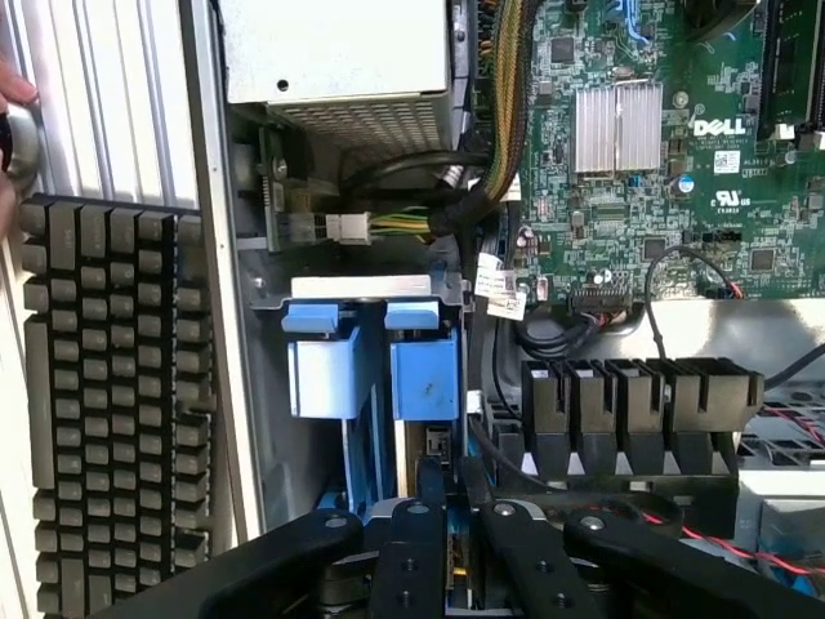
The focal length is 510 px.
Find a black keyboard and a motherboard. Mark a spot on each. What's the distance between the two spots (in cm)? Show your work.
Black keyboard: at (119, 334), depth ≈ 30.8 cm
Motherboard: at (668, 136), depth ≈ 27.2 cm
Gap in the image plane ≈ 33.6 cm
Depth gap = 30.8 − 27.2 = 3.6 cm
Distance = √(gap in the image plane² + depth gap²) = √(33.6² + 3.6²) = 33.8 cm
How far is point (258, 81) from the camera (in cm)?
14.3
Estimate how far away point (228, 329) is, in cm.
15.3
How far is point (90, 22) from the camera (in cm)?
31.0
